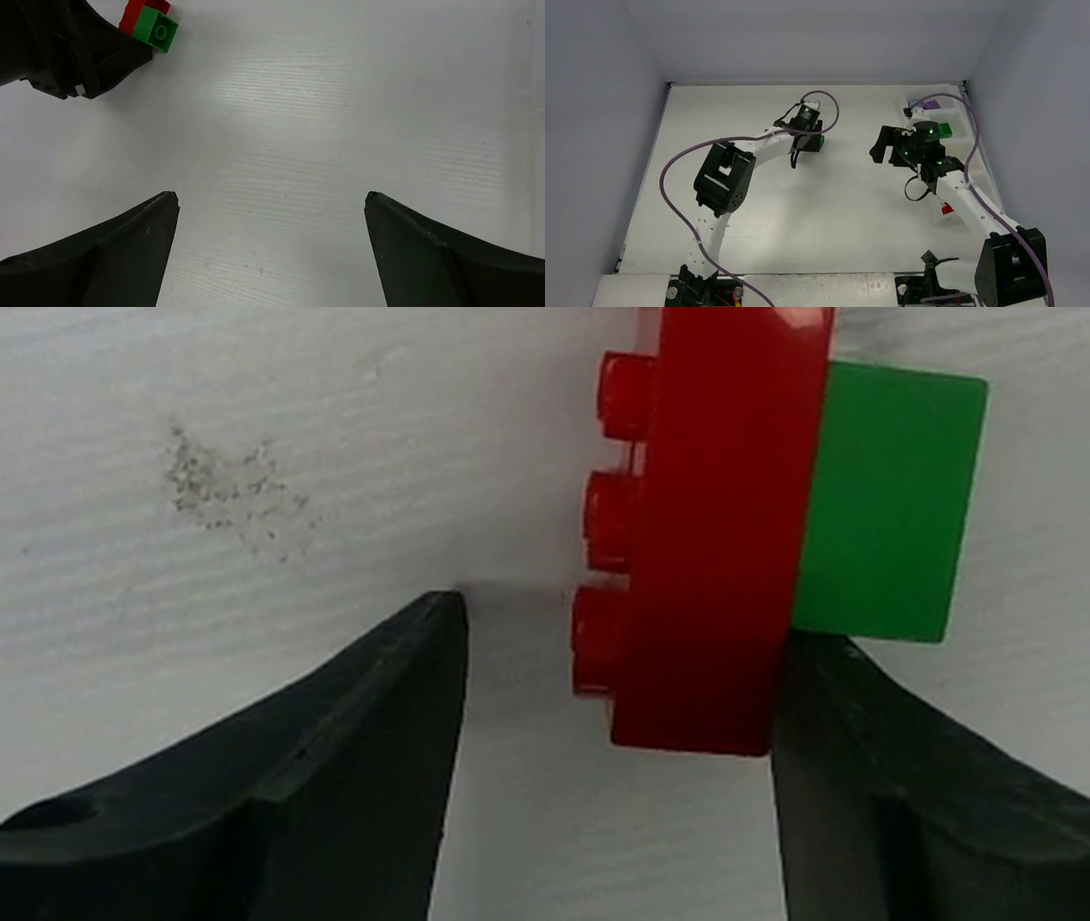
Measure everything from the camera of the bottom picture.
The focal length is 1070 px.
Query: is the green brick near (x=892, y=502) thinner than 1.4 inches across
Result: Yep.
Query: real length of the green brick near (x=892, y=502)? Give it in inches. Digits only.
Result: 1.2
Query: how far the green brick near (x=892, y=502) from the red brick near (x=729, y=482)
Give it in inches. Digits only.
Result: 0.7
